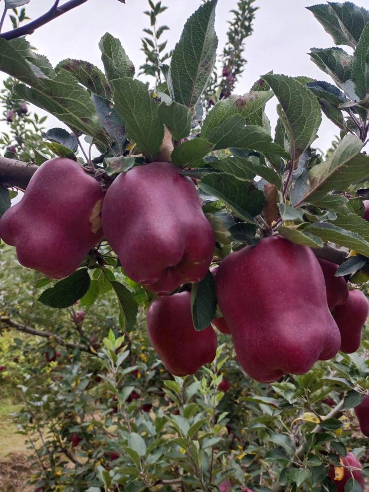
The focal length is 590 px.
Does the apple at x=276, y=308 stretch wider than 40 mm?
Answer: yes
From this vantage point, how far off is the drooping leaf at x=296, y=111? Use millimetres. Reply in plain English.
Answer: Relative to the camera, the drooping leaf at x=296, y=111 sits at a depth of 361 mm.
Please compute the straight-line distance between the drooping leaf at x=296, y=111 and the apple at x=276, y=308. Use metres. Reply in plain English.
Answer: A string stretched from the drooping leaf at x=296, y=111 to the apple at x=276, y=308 would measure 0.121 m.
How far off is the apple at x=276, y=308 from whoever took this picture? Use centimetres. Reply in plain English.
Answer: In this image, the depth of the apple at x=276, y=308 is roughly 34.9 cm.
